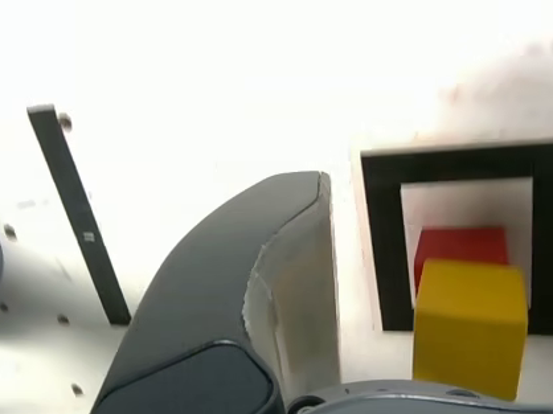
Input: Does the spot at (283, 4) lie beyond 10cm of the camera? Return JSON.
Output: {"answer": true}
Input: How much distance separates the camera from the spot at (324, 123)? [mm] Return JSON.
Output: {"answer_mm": 254}
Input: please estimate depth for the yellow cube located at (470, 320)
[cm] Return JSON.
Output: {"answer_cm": 18.2}
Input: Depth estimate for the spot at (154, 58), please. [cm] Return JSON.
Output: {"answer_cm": 27.2}
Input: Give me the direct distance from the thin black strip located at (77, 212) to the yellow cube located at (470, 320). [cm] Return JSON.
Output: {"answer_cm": 24.7}
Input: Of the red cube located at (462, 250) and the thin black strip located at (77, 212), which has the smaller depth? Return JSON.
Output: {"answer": "red cube"}
